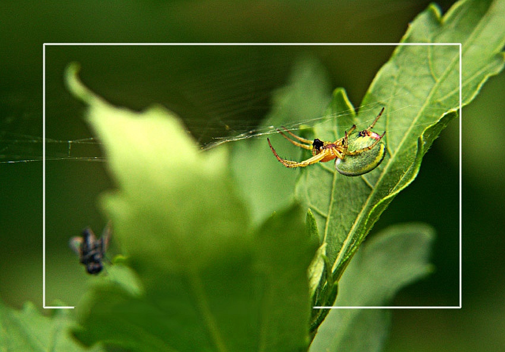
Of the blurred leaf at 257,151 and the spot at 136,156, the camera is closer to the spot at 136,156.
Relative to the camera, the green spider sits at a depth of seven centimetres.
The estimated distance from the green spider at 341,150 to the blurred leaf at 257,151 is two centimetres.
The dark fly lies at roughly eight centimetres from the camera.
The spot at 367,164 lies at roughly six centimetres from the camera.
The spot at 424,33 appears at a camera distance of seven centimetres.
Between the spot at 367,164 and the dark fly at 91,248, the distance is three centimetres.
